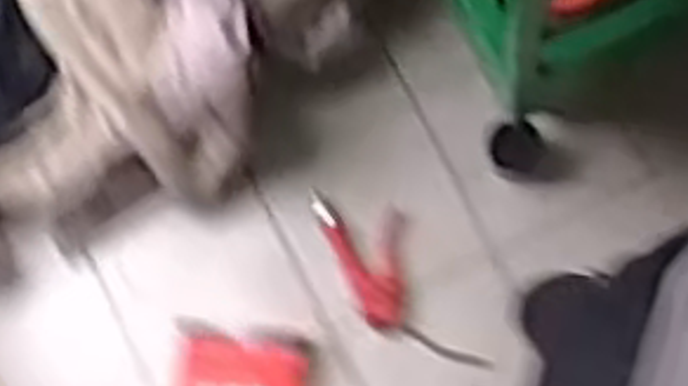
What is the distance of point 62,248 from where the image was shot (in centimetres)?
155.7

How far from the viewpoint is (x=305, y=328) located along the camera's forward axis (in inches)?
60.06

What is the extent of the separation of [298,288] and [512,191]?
24.8cm

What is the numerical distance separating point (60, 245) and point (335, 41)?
0.360 meters

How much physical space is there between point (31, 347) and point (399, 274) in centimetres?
38.6

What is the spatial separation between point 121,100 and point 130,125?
3.2 centimetres

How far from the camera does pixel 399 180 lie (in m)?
1.544

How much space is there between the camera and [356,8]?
1.543 metres

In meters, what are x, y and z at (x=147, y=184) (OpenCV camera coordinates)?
(-0.207, -0.008, 1.573)

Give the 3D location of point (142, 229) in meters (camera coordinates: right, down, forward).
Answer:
(-0.209, 0.038, 1.545)

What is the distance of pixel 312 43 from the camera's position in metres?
1.542

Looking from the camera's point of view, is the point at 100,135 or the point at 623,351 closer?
the point at 623,351

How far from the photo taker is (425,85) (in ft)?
5.104

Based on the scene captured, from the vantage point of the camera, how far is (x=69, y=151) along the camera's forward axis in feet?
5.158

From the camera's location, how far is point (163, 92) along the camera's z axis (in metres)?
1.483

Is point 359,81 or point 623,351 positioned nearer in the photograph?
point 623,351

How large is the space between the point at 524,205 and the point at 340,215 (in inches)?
7.64

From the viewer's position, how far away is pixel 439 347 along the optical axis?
1.517 metres

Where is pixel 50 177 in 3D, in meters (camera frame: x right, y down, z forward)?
(-0.307, -0.015, 1.571)

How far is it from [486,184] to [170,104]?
337mm
